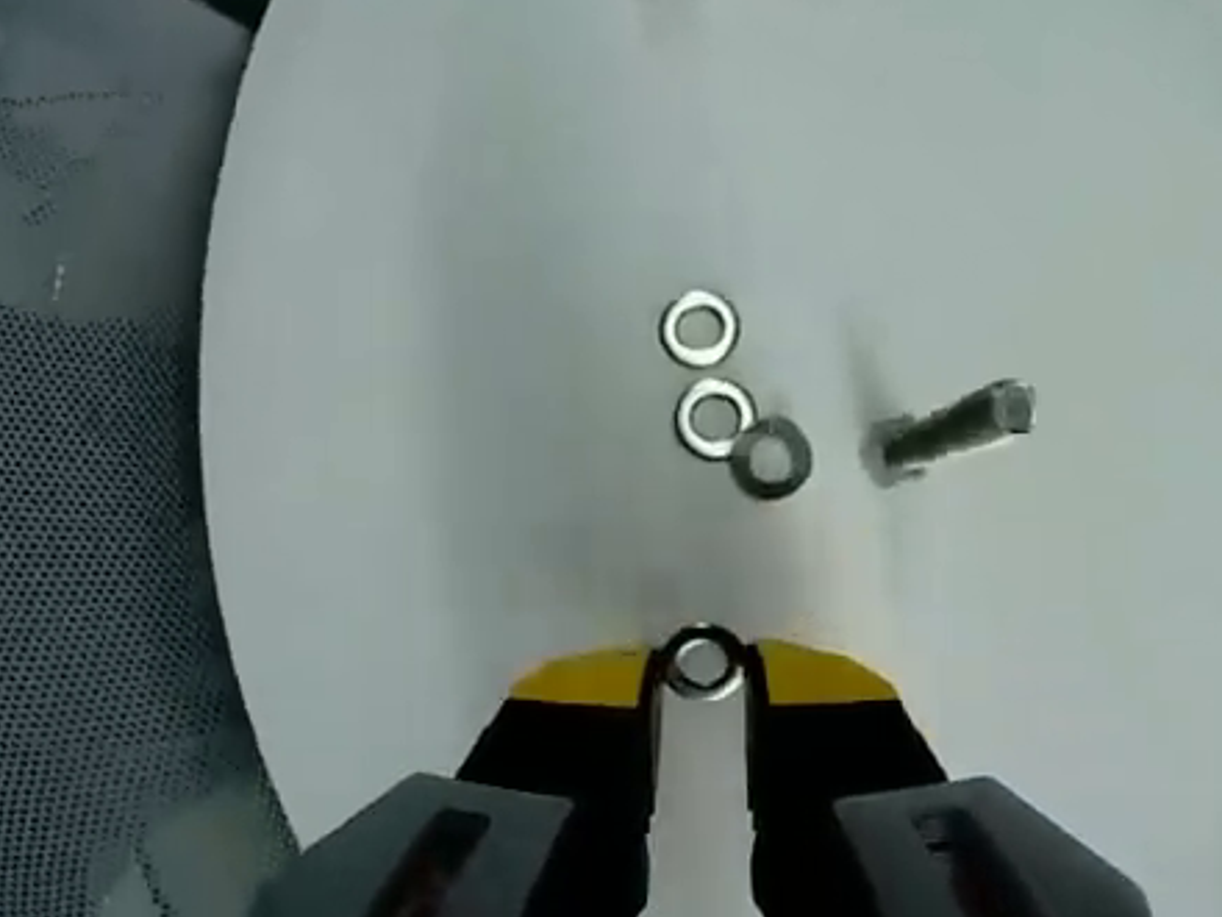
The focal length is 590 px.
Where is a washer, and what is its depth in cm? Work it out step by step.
Location: (712, 390)
Opposite edges: (690, 447), (738, 383)
Size in pixels = √((738 - 690)² + (447 - 383)²) = 80 px
True size ≈ 1.9 cm
Depth = focal length · true size / size in pixels = 590 · 1.9 / 80 = 14.0 cm
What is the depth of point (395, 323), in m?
0.148
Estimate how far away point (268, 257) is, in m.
0.156
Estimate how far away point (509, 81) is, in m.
0.164
